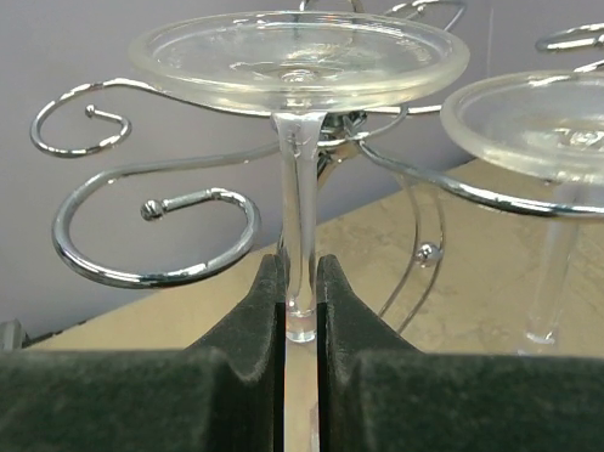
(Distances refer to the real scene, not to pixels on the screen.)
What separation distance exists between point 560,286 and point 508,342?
9.8cm

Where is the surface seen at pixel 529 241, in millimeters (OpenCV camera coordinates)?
(275, 18, 573)

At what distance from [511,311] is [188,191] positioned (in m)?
0.40

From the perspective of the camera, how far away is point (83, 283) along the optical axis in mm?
622

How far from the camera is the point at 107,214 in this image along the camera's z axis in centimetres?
59.0

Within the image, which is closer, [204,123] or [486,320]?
[486,320]

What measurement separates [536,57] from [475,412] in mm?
710

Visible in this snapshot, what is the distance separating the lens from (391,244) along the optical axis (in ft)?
2.00

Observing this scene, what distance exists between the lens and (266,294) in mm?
109

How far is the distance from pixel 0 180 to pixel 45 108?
0.10m

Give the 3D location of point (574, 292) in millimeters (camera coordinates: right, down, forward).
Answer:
(289, 70, 501)

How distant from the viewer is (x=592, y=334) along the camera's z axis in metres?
0.46

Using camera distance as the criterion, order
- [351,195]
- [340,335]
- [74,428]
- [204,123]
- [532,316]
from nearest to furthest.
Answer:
1. [74,428]
2. [340,335]
3. [532,316]
4. [204,123]
5. [351,195]

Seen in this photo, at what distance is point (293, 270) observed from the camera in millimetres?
124

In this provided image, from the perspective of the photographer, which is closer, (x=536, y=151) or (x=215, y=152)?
(x=536, y=151)

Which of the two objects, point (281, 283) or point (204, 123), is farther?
point (204, 123)

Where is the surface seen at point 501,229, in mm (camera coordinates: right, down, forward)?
(251, 4, 598)

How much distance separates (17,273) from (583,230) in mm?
693

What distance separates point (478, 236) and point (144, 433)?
0.61 meters

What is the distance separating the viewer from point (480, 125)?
118 millimetres

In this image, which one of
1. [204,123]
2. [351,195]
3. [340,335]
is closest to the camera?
[340,335]

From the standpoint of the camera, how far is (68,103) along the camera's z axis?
20.20 inches

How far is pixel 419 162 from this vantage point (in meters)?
0.75
